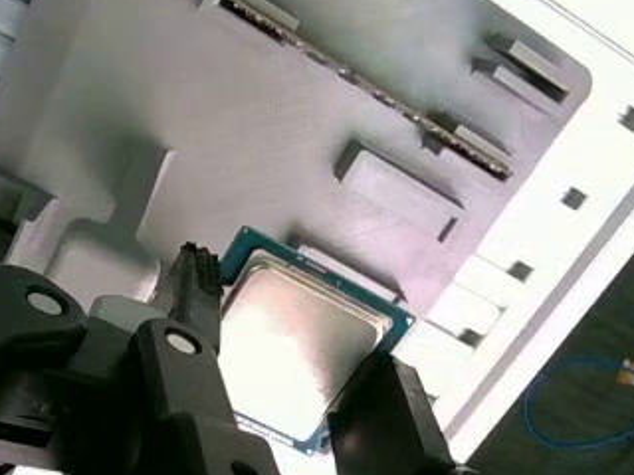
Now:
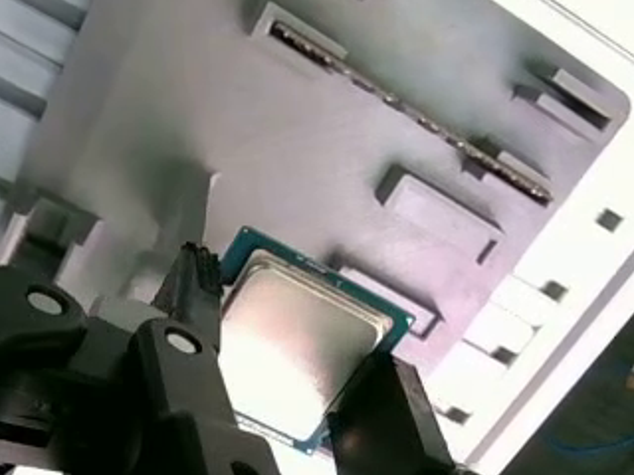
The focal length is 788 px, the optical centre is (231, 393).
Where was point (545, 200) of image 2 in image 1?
[504, 176]
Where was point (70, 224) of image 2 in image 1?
[23, 202]
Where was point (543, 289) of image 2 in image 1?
[509, 270]
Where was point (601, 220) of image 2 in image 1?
[566, 199]
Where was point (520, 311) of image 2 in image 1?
[484, 292]
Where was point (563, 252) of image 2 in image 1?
[528, 231]
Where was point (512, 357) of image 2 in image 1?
[478, 339]
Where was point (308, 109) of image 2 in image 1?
[263, 84]
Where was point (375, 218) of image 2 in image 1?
[334, 196]
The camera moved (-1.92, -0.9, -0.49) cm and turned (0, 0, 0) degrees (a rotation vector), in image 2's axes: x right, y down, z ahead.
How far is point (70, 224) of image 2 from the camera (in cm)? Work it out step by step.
Match in image 1: (23, 202)
Lens distortion: small
With the camera's turn undone = (23, 202) rotated by (0, 0, 0) degrees = (23, 202)
Parallax in x = 23 - 70 = -47 px
Pixels from centre = 23 - 231 = -208 px
Depth = (focal length * move right - pixels from centre * move ahead) / parallax = (788 * (-1.92) - (-208) * (-0.49)) / (-47) = (-1512.96 - 101.92) / (-47) = -1614.88 / (-47) = 34.4 cm
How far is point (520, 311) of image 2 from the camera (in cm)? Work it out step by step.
Match in image 1: (484, 292)
Lens distortion: small
With the camera's turn undone = (484, 292) rotated by (0, 0, 0) degrees = (484, 292)
Parallax in x = 484 - 520 = -36 px
Pixels from centre = 484 - 231 = 253 px
Depth = (focal length * move right - pixels from centre * move ahead) / parallax = (788 * (-1.92) - 253 * (-0.49)) / (-36) = (-1512.96 - (-123.97)) / (-36) = -1388.99 / (-36) = 38.6 cm
